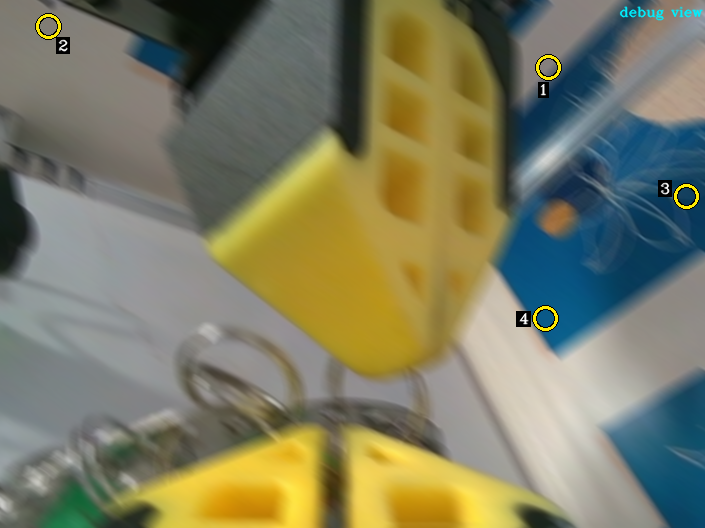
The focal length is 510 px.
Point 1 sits 0.747 metres from the camera.
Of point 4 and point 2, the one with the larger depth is point 4.
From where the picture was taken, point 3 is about 0.730 metres away.
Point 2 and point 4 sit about 0.779 metres from each other.
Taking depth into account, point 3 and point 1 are 0.266 metres apart.
